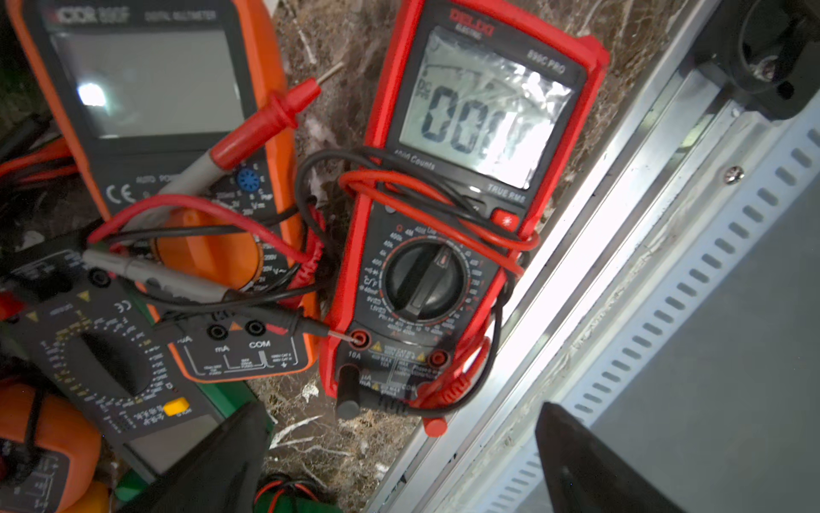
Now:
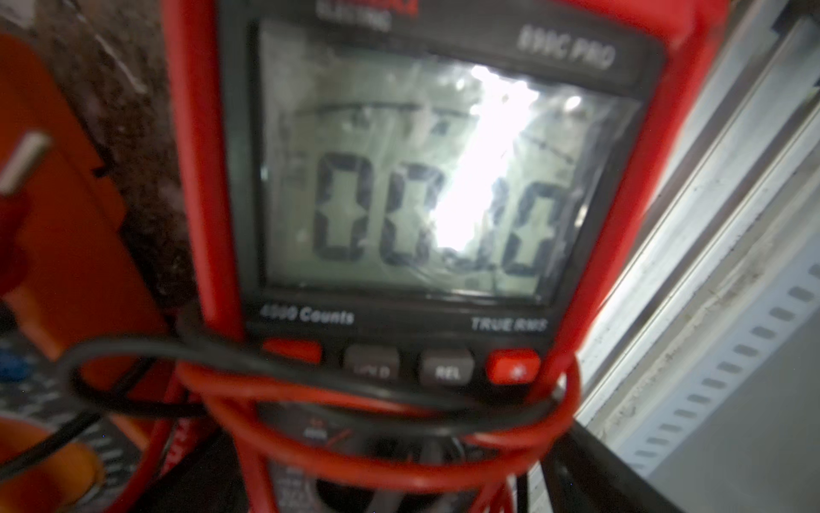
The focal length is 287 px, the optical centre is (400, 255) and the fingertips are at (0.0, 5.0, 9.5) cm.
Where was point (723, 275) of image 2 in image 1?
[654, 236]
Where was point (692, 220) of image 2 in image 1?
[632, 192]
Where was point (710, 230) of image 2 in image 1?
[644, 202]
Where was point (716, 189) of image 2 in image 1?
[646, 172]
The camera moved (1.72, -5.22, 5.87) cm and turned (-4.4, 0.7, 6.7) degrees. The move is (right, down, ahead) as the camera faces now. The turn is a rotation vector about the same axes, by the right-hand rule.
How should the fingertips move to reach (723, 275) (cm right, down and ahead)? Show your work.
Same point in image 1: (654, 236)
Lens distortion: small
Without the rotation = (654, 236) rotated by (4.4, -0.7, -6.7) degrees = (646, 185)
Shift in y = 185 - 275 = -90 px
Pixels from centre = 185 - 255 = -70 px
Depth = (focal length * move down - pixels from centre * move ahead) / shift = (287 * (-5.22) - (-70) * 5.87) / (-90) = (-1498.14 - (-410.9)) / (-90) = -1087.24 / (-90) = 12.1 cm
Right of the camera = (x - centre x) * depth / focal length = (723 - 400) * 12.1 / 287 = 13.6 cm
Down from the camera = (y - centre y) * depth / focal length = (275 - 255) * 12.1 / 287 = 0.8 cm
From the fingertips = (right, down, depth) - fingertips = (13.6, 0.8, 12.1) - (0.0, 5.0, 9.5) = (13.6, -4.2, 2.6) cm
If I closed now, would that point be between the fingertips? no
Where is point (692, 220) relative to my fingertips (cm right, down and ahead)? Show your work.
Same point in image 1: (632, 192)
Lens distortion: small
Without the rotation = (632, 192) rotated by (4.4, -0.7, -6.7) degrees = (621, 142)
Shift in y = 142 - 220 = -78 px
Pixels from centre = 142 - 255 = -113 px
Depth = (focal length * move down - pixels from centre * move ahead) / shift = (287 * (-5.22) - (-113) * 5.87) / (-78) = (-1498.14 - (-663.31)) / (-78) = -834.83 / (-78) = 10.7 cm
Right of the camera = (x - centre x) * depth / focal length = (692 - 400) * 10.7 / 287 = 10.9 cm
Down from the camera = (y - centre y) * depth / focal length = (220 - 255) * 10.7 / 287 = -1.3 cm
From the fingertips = (right, down, depth) - fingertips = (10.9, -1.3, 10.7) - (0.0, 5.0, 9.5) = (10.9, -6.3, 1.2) cm
If I closed now, would that point be between the fingertips? no
